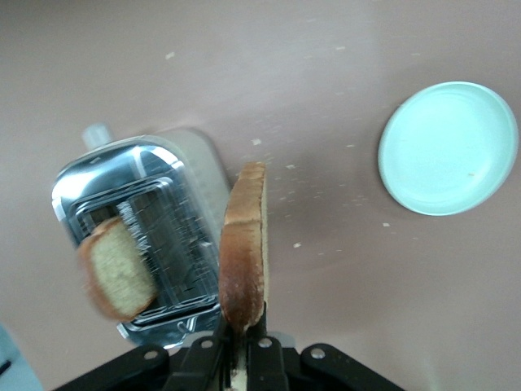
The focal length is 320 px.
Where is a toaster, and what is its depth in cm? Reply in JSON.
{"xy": [165, 174], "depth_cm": 32.0}
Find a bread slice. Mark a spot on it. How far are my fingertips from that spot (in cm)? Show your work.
Where the fingertips would meet: at (243, 318), depth ≈ 16.4 cm
Bread slice: at (120, 287), depth ≈ 33.2 cm
Ahead = object depth - fingertip depth = 33.2 - 16.4 = 16.8 cm
Right of the fingertips ≈ -14.1 cm
Down from the fingertips ≈ 3.1 cm
Straight-line distance = sqrt(ahead^2 + right^2 + down^2) = sqrt(16.8^2 + (-14.1)^2 + 3.1^2) = 22.2 cm
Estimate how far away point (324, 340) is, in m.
0.58
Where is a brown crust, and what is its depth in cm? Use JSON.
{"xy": [96, 295], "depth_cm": 31.1}
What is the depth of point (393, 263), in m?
0.54
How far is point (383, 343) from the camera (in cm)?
58.5
